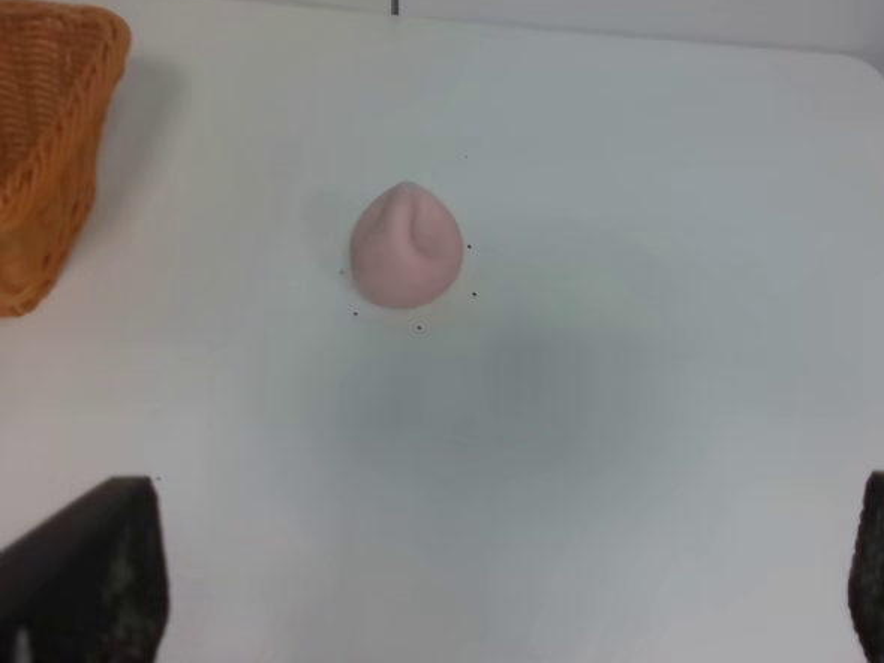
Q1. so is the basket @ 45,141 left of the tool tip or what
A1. yes

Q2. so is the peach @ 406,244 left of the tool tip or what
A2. yes

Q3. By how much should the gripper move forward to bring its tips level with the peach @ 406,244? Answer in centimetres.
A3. 35.3 centimetres in the pointing direction.

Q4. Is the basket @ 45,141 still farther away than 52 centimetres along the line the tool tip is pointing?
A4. no

